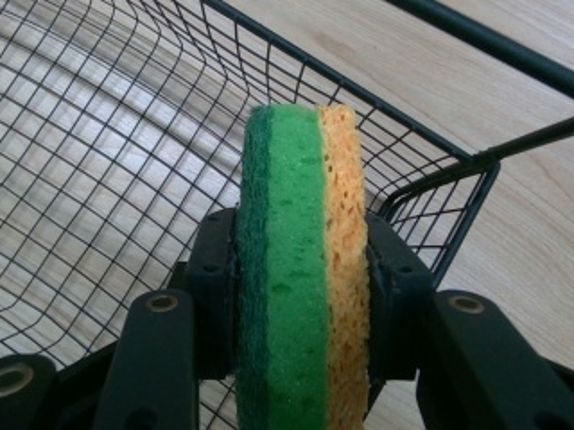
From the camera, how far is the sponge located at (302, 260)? 7.4 centimeters.
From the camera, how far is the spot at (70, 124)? 18.1 centimeters.
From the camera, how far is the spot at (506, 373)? 5.7 centimeters.
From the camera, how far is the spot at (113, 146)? 18.1 centimeters.
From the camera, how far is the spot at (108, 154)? 18.1 centimeters.
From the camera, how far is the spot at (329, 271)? 7.5 centimeters.
